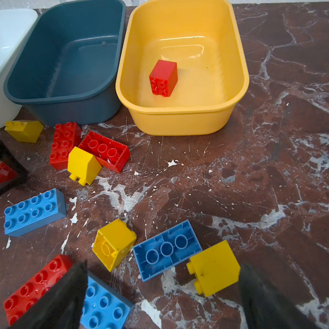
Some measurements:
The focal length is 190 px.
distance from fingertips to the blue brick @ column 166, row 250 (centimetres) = 10
